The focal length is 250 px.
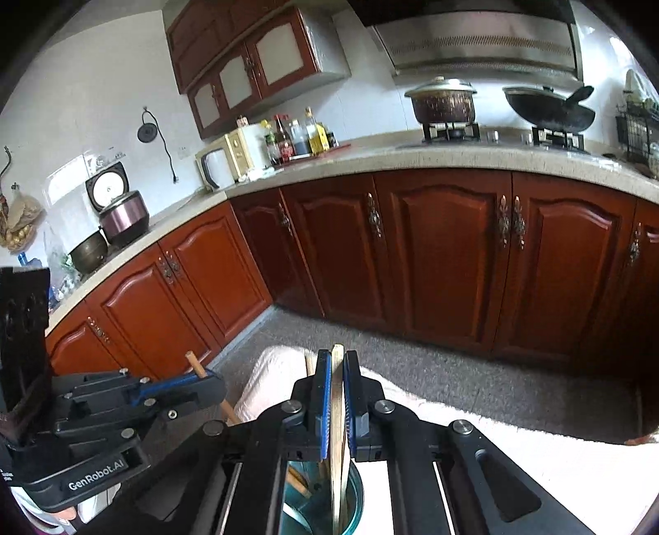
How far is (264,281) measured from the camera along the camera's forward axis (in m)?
1.40

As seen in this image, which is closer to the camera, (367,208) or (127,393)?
(127,393)

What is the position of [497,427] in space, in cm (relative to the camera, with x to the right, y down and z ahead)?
(19.0, 16.0, 21.7)

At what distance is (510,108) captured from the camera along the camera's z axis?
64.6 centimetres

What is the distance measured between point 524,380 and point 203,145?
224.2 centimetres

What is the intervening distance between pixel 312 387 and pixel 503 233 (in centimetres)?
68.3

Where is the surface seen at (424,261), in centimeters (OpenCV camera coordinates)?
(28.7, -9.2, 76.7)

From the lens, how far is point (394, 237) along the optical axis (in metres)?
0.77

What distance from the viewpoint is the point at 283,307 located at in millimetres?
1459

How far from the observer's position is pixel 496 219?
0.55 meters

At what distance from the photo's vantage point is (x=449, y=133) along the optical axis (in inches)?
26.51

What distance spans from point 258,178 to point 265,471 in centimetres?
106.1

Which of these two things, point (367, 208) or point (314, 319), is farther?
point (314, 319)

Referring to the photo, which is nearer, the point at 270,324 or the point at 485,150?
the point at 485,150

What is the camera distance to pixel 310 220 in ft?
3.05

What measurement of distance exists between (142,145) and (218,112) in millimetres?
528

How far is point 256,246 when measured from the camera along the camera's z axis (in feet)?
4.04
